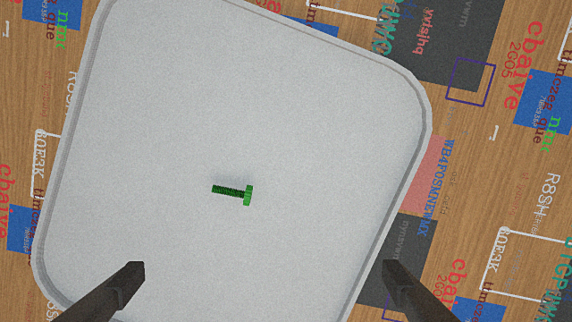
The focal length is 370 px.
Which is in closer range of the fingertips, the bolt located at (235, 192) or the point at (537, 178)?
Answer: bolt located at (235, 192)
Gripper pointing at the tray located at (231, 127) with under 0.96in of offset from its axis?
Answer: no
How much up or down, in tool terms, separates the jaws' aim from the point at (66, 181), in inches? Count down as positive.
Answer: -0.3
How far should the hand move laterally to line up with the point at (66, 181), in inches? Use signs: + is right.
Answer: -5.8
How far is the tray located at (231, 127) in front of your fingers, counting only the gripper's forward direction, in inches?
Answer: 4.6
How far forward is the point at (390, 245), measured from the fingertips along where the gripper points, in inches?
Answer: 4.7
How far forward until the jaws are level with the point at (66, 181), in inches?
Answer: 4.8
